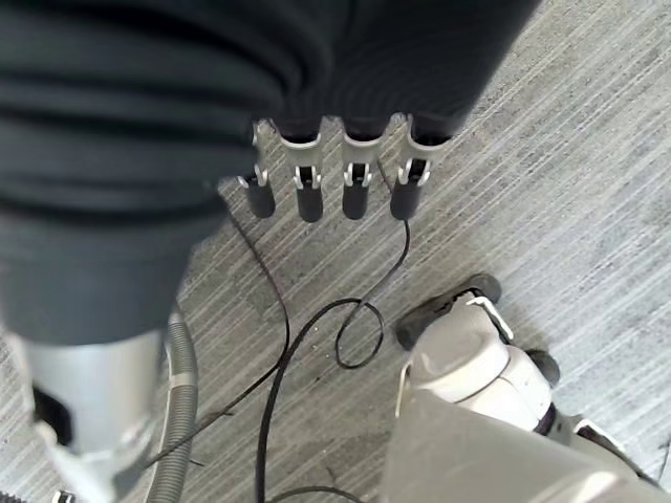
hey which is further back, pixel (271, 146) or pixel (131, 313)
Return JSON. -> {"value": "pixel (271, 146)"}
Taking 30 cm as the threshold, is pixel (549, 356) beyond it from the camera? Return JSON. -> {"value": true}
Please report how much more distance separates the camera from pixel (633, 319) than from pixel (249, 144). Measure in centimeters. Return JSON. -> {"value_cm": 43.3}
